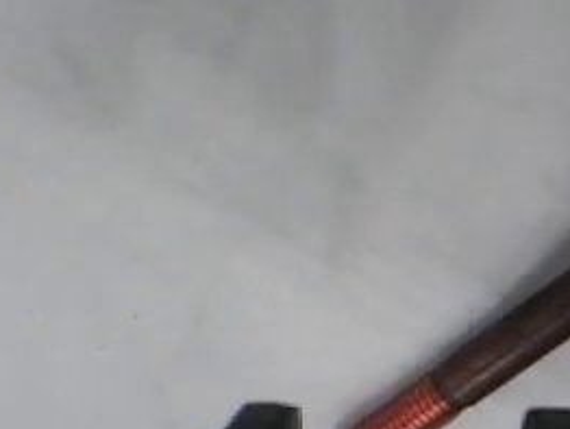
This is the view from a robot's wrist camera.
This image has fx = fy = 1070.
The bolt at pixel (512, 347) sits 18 centimeters from the camera.
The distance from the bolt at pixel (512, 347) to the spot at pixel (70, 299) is 8 centimeters.
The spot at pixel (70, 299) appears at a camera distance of 20 centimeters.
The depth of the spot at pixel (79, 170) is 19 centimeters.
